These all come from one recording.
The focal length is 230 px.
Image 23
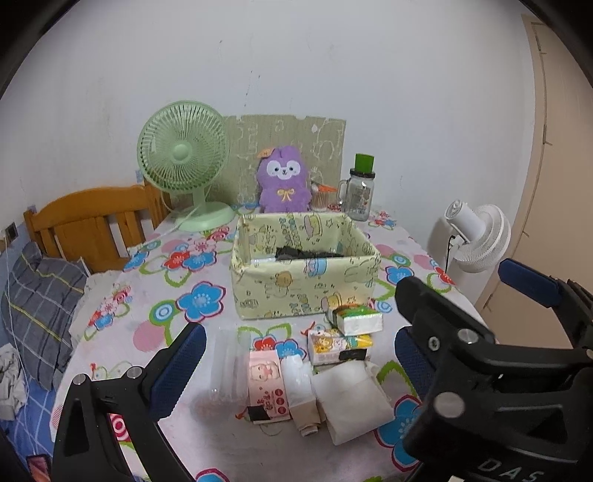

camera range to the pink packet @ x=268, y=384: 228 mm
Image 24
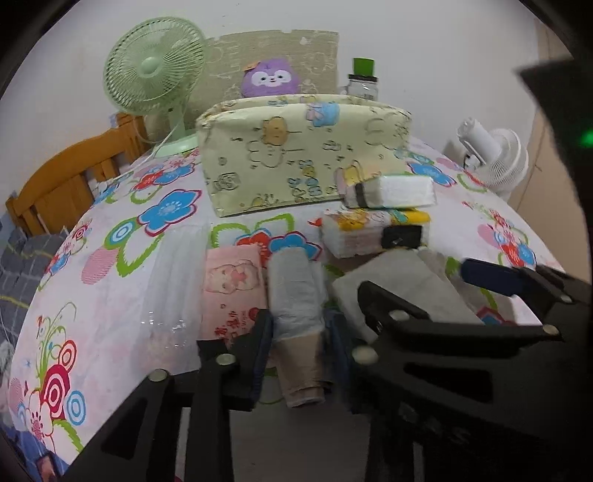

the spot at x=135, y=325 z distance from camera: 129 mm
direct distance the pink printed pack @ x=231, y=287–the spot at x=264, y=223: 81 mm
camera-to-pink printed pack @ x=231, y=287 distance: 140 mm
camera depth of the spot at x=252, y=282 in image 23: 271 mm
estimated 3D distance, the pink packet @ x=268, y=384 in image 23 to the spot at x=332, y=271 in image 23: 158 mm
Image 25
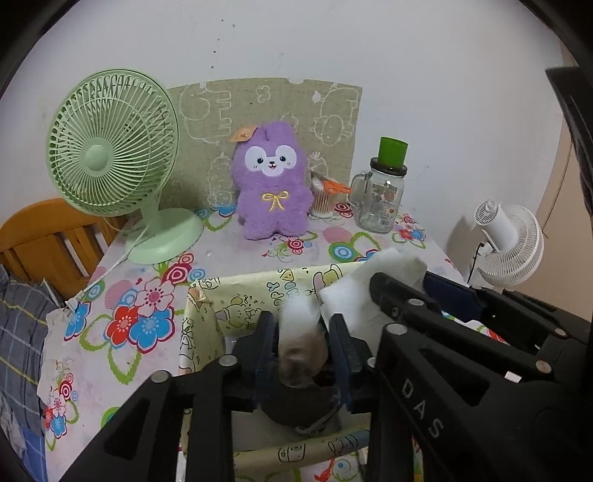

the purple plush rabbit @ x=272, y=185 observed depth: 368 mm
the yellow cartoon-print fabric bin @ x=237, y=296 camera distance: 207 mm
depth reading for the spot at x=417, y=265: 124 mm
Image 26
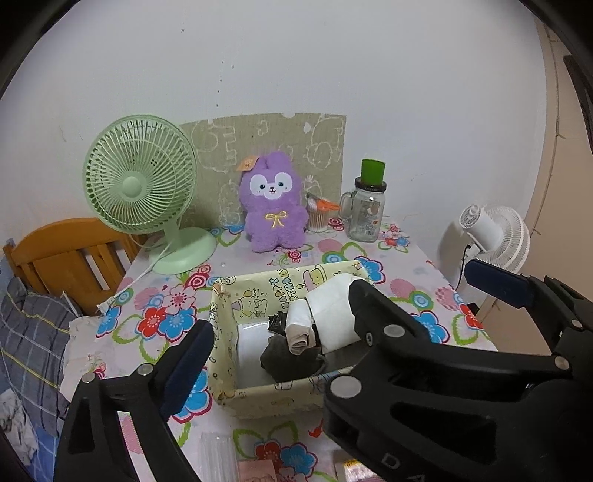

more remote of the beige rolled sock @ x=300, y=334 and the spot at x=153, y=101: the spot at x=153, y=101
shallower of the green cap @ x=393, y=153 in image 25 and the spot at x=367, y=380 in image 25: the spot at x=367, y=380 in image 25
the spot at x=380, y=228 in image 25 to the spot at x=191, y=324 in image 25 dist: 383 mm
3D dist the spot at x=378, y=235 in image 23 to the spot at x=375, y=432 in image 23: 472 mm
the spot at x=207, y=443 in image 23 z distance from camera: 166 mm
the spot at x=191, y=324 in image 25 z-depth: 163 mm
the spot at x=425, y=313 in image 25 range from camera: 79 mm
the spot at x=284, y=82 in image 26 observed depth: 404 mm
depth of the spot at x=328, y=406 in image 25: 163 mm
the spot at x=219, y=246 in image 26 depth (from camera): 514 mm
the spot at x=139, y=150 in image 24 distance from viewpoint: 480 mm
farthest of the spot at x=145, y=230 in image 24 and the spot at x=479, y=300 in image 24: the spot at x=145, y=230 in image 24
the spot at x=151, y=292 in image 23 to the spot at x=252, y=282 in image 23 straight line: 228 mm
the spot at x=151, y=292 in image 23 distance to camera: 348 mm
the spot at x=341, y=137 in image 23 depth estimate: 630 mm
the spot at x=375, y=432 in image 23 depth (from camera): 185 mm
